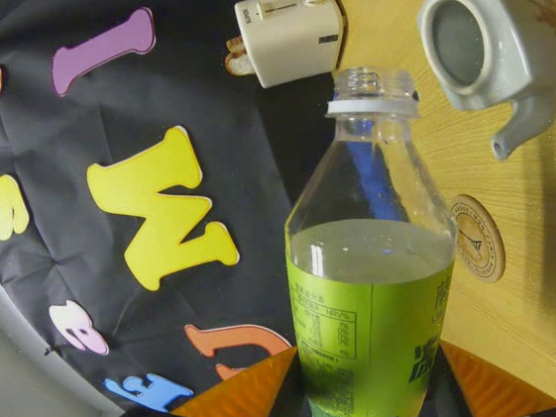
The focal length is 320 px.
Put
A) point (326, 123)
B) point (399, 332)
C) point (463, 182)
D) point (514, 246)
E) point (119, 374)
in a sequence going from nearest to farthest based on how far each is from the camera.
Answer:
point (399, 332) < point (514, 246) < point (463, 182) < point (326, 123) < point (119, 374)

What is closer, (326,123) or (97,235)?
(326,123)

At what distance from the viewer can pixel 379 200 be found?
0.086m

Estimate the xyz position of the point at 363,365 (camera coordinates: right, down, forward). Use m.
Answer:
(0.024, 0.057, 0.086)

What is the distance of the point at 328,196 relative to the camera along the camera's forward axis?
9.2 cm

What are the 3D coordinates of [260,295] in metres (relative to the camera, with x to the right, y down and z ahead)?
(-0.045, 0.211, 0.661)

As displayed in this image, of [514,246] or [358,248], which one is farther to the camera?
[514,246]

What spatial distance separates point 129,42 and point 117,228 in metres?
0.487

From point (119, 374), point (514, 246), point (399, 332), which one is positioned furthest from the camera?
point (119, 374)

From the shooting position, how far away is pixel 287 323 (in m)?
0.667

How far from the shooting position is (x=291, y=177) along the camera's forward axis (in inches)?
23.45

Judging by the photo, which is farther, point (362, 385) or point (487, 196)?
point (487, 196)

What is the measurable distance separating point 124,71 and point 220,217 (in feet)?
1.493

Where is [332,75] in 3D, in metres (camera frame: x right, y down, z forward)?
(0.093, -0.299, 0.572)

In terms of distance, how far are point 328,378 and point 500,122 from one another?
220 mm

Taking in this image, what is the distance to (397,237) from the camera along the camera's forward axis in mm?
82

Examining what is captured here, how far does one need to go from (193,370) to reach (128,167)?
61.3cm

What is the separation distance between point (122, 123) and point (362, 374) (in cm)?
71.8

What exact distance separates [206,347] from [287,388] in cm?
72.8

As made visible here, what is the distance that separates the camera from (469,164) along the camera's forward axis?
24.7 cm

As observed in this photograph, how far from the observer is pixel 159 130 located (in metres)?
0.618

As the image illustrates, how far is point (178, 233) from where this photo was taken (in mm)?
641

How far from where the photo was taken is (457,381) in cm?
8.3
